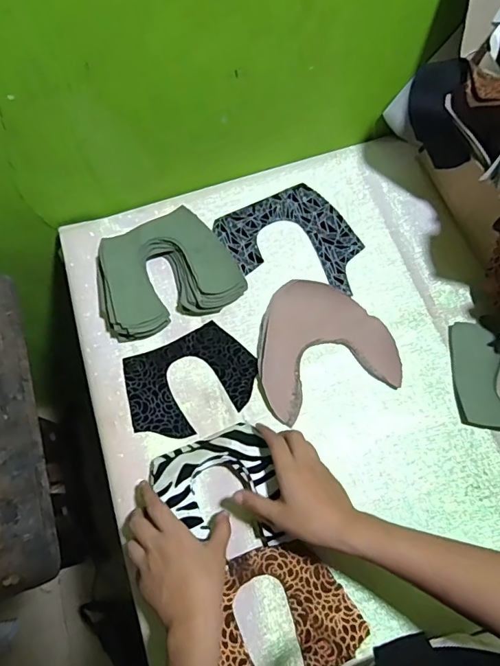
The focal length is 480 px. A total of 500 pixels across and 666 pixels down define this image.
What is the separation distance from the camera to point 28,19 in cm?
40.6

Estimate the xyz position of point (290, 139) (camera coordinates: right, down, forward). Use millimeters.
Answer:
(53, -254, 626)

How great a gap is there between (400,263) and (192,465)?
0.362 metres

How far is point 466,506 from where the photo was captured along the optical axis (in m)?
0.526

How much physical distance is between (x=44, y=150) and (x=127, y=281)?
0.169 m

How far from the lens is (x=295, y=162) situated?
67.1cm

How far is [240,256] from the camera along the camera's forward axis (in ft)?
2.074

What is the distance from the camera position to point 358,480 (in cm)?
54.0

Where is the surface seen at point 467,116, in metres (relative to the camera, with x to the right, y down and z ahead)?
(0.231, -0.231, 0.509)

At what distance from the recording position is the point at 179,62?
48.1 cm

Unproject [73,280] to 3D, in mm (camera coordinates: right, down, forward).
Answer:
(-228, -68, 617)

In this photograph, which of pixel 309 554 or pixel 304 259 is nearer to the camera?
pixel 309 554

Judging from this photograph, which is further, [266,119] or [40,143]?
[266,119]

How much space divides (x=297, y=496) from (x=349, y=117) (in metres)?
0.478

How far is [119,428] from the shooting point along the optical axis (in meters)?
0.556

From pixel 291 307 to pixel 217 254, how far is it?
11.5 cm

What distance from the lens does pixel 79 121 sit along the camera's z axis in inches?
19.97

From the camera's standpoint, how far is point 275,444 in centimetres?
49.5

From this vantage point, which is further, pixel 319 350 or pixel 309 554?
pixel 319 350

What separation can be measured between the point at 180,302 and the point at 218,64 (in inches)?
10.49

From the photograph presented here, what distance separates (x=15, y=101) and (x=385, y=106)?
442 millimetres
